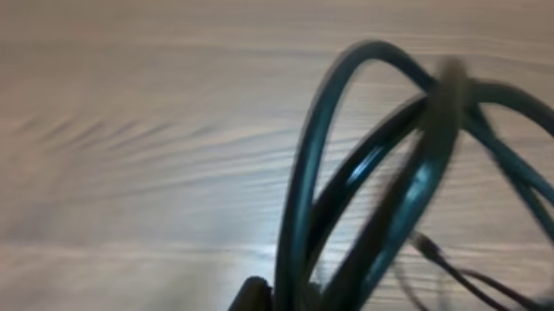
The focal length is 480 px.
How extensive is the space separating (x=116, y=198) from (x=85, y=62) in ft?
0.495

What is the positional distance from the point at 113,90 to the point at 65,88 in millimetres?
48

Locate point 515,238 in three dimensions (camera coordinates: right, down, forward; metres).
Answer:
(0.252, 0.087, 0.499)

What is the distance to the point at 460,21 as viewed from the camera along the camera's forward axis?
0.568 m

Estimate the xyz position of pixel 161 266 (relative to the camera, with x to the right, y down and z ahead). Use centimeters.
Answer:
(-10.7, 10.3, 45.3)

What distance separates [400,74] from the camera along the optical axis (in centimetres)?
53.7

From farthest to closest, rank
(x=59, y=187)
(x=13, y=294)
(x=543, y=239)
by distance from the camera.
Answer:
(x=543, y=239)
(x=59, y=187)
(x=13, y=294)

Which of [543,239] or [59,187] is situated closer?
[59,187]

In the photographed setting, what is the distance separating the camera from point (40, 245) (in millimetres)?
445

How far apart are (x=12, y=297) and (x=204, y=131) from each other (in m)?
0.228

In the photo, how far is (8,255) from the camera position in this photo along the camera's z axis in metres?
0.440

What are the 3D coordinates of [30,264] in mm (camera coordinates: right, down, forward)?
(-224, 99, 440)

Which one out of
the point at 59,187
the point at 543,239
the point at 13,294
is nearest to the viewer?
the point at 13,294

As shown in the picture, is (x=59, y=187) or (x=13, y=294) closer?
(x=13, y=294)

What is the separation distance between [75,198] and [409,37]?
40.3 centimetres

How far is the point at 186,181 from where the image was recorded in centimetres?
47.7

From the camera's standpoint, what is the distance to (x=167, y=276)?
0.451 meters

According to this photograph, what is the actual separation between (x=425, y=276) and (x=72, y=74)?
1.362 feet

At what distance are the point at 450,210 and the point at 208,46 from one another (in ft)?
1.028

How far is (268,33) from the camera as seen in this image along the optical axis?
534 mm

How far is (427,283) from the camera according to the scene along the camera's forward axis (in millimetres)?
475

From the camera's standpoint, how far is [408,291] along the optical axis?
471 millimetres

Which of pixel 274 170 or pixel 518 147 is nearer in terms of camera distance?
pixel 274 170
